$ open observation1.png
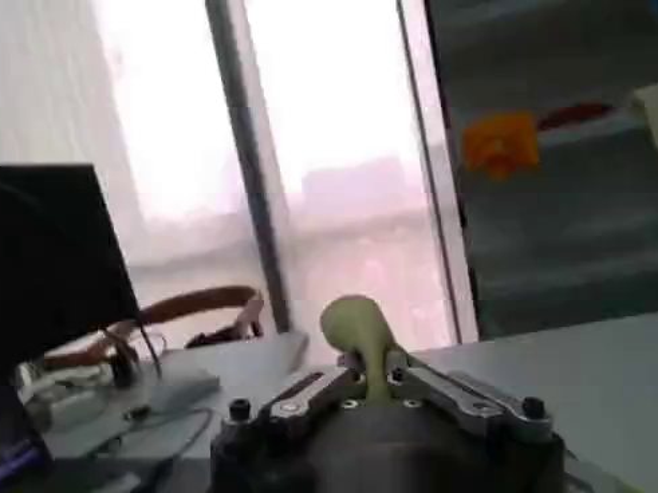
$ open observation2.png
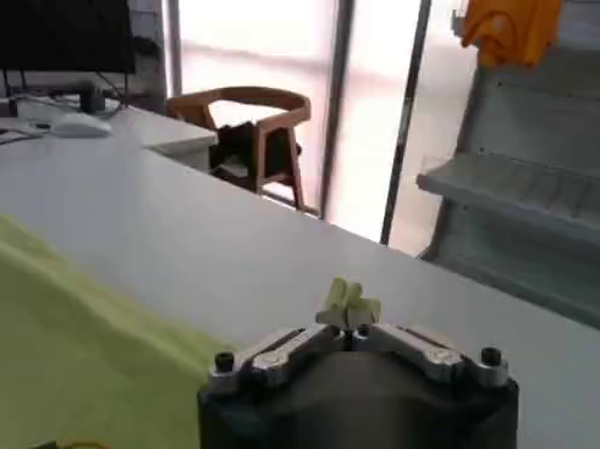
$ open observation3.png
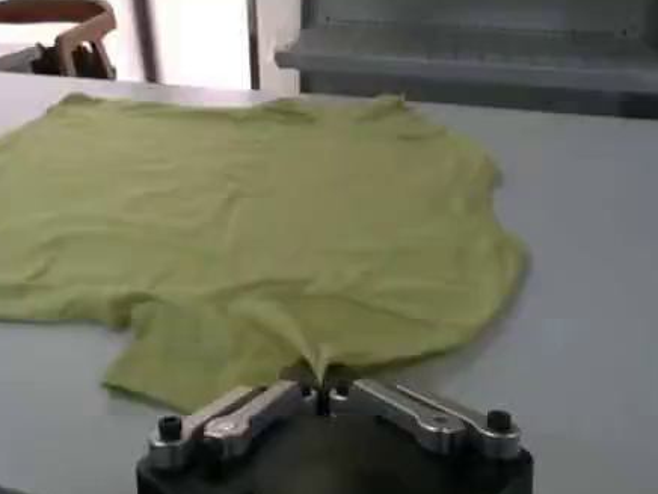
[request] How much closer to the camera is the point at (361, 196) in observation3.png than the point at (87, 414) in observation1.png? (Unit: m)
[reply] 0.23 m
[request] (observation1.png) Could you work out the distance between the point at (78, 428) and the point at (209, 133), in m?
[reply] 1.40 m
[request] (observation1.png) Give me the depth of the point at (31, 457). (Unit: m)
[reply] 0.50 m
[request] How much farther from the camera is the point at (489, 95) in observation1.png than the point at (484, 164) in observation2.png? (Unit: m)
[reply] 0.33 m
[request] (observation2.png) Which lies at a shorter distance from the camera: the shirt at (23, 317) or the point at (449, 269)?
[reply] the shirt at (23, 317)
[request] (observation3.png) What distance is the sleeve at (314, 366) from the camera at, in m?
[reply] 0.26 m
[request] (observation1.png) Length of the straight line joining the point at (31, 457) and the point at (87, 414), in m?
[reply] 0.16 m
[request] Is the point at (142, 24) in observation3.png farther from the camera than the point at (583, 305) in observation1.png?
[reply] yes
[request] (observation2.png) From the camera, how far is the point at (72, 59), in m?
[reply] 1.05 m
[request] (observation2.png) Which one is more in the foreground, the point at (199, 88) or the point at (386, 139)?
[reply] the point at (386, 139)
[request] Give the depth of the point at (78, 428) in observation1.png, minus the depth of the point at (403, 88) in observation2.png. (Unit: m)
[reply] -0.96 m
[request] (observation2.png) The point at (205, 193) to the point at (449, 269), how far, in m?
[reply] 1.04 m
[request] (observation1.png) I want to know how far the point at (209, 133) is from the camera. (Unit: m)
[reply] 1.82 m
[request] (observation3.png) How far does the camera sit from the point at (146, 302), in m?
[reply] 0.29 m
